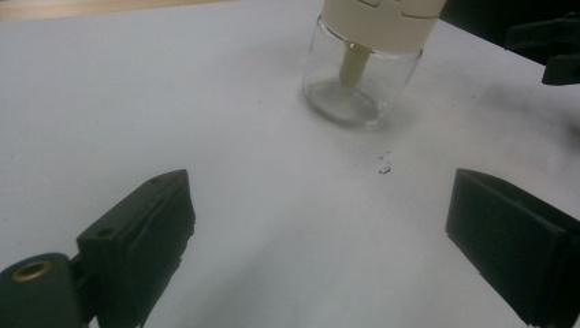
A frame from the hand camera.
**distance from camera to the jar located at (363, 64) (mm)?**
Approximately 208 mm

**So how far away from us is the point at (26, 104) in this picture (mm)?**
Approximately 198 mm

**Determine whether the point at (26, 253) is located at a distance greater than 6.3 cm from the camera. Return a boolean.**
True

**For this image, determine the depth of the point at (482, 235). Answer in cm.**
Approximately 7.9 cm

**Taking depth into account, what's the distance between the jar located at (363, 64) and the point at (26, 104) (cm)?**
Approximately 23.0 cm

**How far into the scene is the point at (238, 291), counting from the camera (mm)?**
Approximately 143 mm

